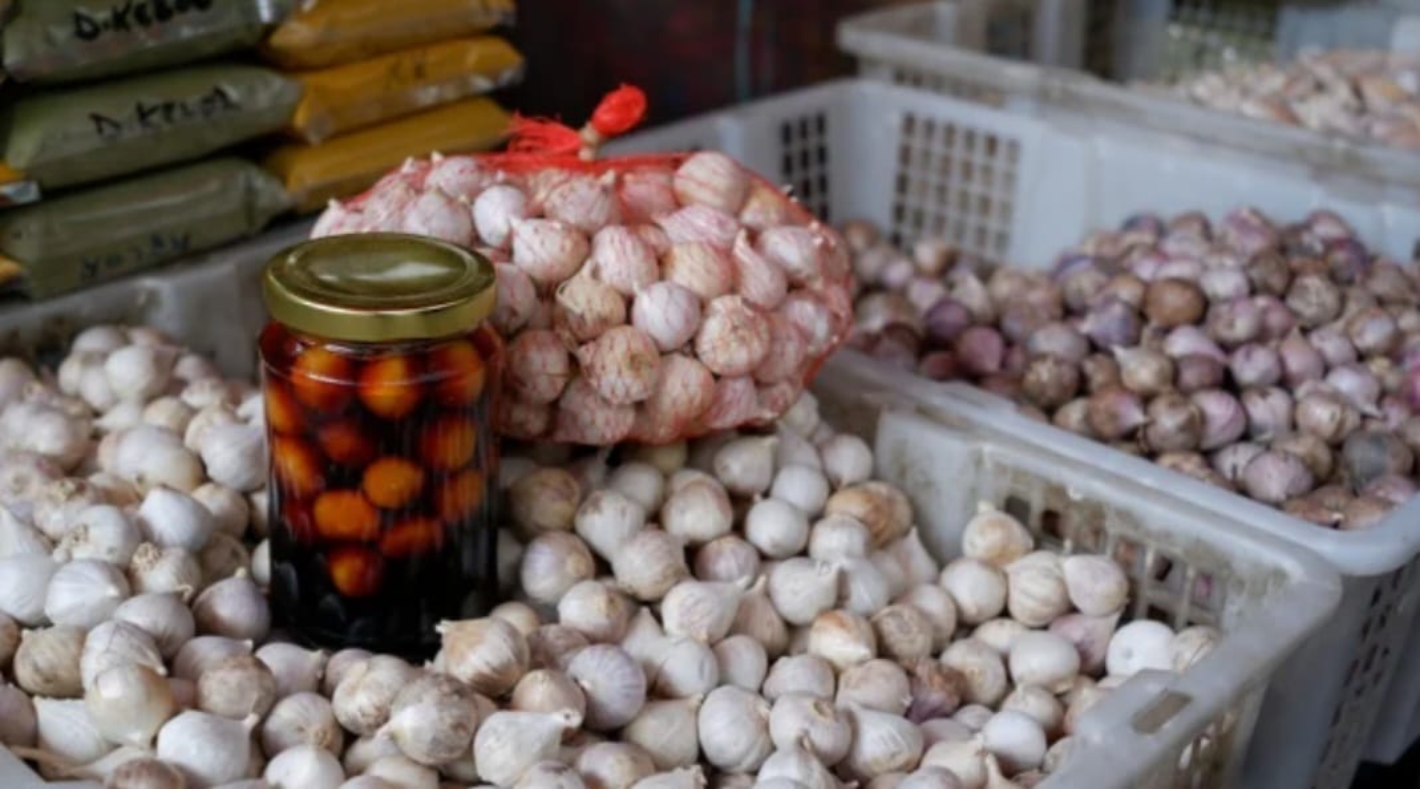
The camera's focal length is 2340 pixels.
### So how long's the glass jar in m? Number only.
0.117

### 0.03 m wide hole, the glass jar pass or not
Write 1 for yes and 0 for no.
0

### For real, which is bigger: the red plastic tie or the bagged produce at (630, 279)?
bagged produce

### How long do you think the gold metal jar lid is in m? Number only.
0.064

